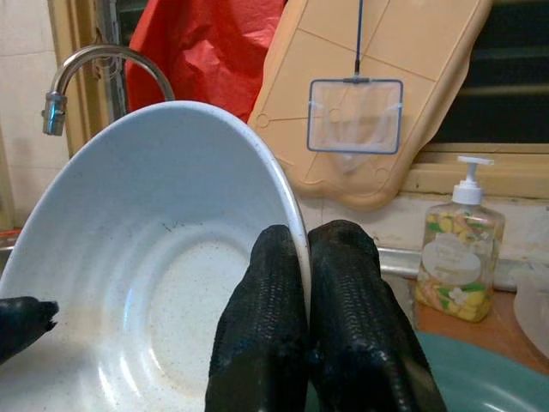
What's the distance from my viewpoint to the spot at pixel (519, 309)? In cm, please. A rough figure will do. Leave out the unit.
38

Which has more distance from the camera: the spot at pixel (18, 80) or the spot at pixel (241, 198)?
spot at pixel (18, 80)

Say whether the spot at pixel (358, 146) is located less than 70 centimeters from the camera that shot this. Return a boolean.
true

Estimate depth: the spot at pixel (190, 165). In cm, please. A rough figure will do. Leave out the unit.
16

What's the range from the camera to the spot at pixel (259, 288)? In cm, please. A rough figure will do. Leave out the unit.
7

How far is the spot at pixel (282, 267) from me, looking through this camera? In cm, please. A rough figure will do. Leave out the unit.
7

